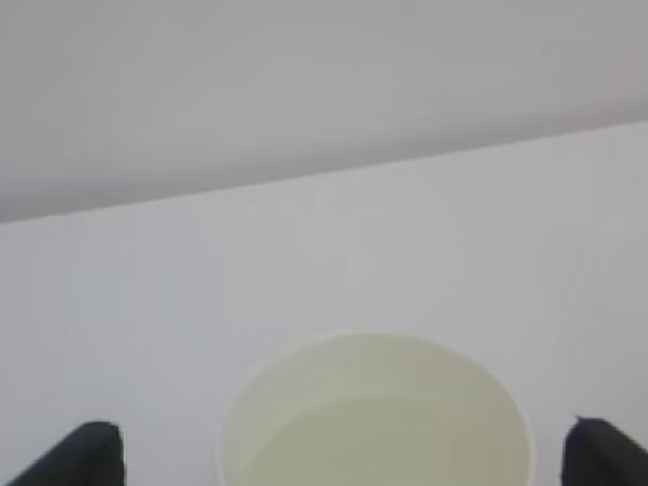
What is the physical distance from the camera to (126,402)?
31.7 cm

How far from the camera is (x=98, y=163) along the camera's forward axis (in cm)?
45.4

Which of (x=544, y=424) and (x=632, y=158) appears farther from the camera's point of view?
(x=632, y=158)

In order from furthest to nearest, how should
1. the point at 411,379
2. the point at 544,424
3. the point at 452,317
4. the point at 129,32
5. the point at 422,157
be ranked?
the point at 422,157 > the point at 129,32 > the point at 452,317 > the point at 544,424 > the point at 411,379

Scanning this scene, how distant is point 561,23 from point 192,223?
0.788 ft

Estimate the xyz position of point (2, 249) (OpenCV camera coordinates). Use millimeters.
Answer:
(-162, 3, 411)

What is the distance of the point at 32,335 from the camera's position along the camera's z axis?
0.355 m

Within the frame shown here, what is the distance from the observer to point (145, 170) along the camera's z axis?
464 millimetres

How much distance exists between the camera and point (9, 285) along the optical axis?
38.6cm

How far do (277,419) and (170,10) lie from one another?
269mm

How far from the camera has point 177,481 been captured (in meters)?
0.283

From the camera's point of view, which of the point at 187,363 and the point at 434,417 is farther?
the point at 187,363

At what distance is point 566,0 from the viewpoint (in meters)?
0.463

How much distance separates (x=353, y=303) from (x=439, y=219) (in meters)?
0.082

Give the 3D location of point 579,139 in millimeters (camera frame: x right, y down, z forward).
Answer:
(152, -62, 484)

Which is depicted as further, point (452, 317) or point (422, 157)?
point (422, 157)

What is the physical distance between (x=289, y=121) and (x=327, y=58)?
0.042 meters

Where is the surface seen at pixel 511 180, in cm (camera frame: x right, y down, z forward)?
(10.4, -3.5, 44.9)

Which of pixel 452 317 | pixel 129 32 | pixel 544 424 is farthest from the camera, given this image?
pixel 129 32

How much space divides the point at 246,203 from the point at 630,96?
258 millimetres

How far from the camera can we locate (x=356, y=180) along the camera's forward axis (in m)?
0.456

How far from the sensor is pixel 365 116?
1.565 feet

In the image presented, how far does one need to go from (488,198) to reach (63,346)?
228 mm
